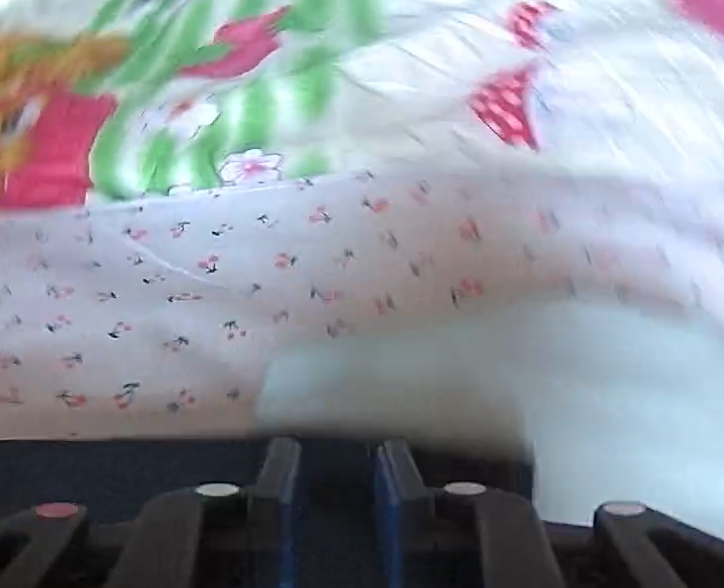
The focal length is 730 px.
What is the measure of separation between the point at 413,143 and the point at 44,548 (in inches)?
17.84

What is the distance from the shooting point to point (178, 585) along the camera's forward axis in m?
0.069

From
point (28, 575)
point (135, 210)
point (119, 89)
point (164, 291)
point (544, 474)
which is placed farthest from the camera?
point (119, 89)

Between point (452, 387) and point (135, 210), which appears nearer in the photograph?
point (452, 387)

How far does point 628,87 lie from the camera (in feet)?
1.800

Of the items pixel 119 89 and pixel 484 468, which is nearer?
pixel 484 468

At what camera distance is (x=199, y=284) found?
416mm

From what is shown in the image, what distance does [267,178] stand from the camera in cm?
49.3

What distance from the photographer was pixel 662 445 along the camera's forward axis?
0.241m

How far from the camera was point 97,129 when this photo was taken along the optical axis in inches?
20.98

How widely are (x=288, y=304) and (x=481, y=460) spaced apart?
191 mm

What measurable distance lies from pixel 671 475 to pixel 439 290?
19.3 centimetres

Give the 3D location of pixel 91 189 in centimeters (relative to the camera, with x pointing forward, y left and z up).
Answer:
(50.6, 19.6, 7.5)

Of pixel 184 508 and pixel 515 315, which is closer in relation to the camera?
pixel 184 508

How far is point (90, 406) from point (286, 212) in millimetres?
184

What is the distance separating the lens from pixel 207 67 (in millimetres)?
618

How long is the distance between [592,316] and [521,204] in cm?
16.8

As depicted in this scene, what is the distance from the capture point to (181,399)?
13.66 inches

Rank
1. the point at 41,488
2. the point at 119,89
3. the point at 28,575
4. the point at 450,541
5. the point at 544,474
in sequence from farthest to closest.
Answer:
1. the point at 119,89
2. the point at 41,488
3. the point at 544,474
4. the point at 450,541
5. the point at 28,575

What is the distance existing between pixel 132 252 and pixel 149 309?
0.066 metres

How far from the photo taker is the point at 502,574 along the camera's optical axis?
0.072m

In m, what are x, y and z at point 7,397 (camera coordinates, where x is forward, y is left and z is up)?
(0.349, 0.183, -0.054)

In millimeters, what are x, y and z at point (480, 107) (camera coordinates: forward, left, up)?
(536, -90, 140)
